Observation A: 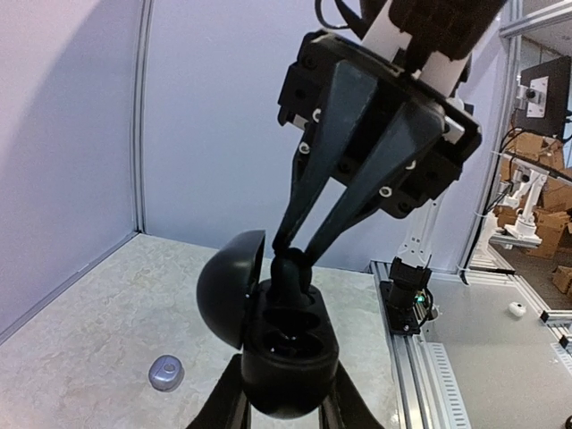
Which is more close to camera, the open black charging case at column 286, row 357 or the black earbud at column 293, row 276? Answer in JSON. {"result": "open black charging case"}
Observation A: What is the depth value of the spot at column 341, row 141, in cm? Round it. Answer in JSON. {"result_cm": 10}
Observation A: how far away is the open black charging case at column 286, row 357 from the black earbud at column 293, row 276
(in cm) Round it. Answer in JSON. {"result_cm": 4}
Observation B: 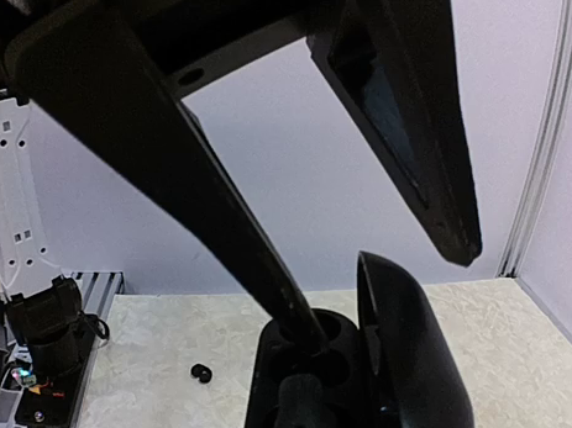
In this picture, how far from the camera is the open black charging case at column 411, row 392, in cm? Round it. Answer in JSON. {"result_cm": 6}
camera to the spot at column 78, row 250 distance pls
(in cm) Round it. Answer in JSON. {"result_cm": 65}
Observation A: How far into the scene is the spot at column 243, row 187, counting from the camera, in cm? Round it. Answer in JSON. {"result_cm": 84}
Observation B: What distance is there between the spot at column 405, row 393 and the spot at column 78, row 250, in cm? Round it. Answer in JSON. {"result_cm": 70}
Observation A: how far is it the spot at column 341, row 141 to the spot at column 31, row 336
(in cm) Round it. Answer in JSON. {"result_cm": 64}
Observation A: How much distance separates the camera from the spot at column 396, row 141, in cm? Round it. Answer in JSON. {"result_cm": 11}
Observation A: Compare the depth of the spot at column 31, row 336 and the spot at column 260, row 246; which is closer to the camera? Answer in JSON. {"result": "spot at column 260, row 246"}
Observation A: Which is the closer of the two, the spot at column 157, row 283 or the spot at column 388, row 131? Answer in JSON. {"result": "spot at column 388, row 131"}
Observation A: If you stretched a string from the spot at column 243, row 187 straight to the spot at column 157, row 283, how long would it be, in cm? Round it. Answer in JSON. {"result_cm": 35}
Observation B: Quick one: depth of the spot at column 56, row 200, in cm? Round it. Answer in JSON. {"result_cm": 61}
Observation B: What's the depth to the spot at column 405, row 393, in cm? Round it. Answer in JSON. {"result_cm": 6}
